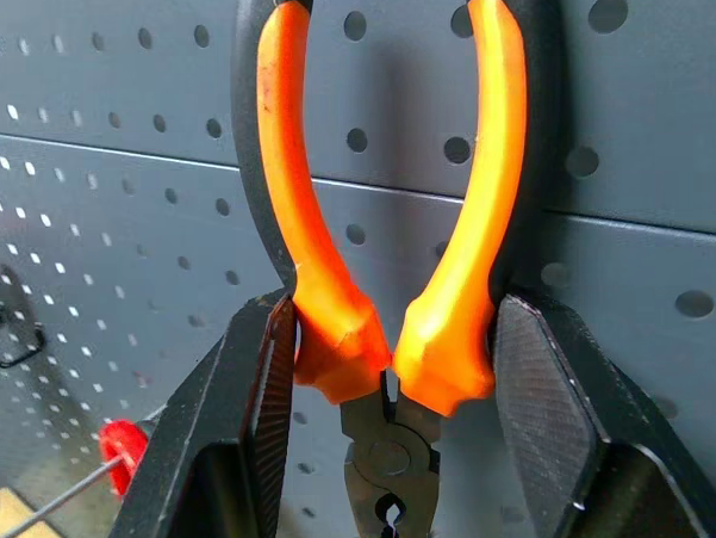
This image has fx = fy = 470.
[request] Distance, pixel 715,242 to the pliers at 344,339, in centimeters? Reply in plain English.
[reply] approx 7.1 cm
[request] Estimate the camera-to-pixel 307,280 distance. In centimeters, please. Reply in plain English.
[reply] I'd estimate 8.6 cm.
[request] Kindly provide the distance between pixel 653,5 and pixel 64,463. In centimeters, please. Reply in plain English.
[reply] About 38.0 cm.
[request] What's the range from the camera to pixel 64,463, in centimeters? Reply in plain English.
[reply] 30.8 cm from the camera.
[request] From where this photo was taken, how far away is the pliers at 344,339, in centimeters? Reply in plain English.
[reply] About 8.7 cm from the camera.
